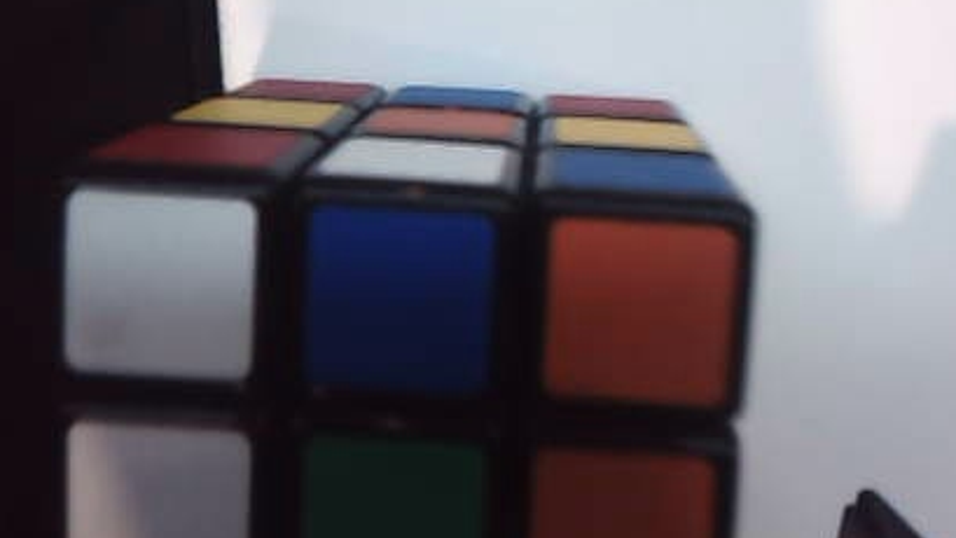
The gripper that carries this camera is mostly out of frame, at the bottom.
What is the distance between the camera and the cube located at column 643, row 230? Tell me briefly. Looks like 85mm.
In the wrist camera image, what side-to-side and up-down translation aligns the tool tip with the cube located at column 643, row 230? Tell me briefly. Adjust 16mm to the right and 30mm up.
